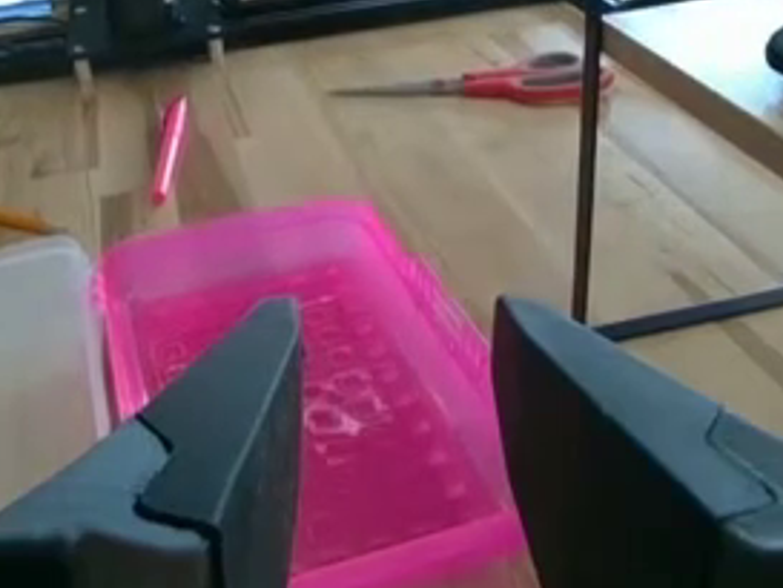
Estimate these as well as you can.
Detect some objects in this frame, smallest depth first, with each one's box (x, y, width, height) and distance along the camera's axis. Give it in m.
- pink marker: [152, 98, 37, 109]; 0.616 m
- red scissors: [333, 52, 281, 54]; 0.649 m

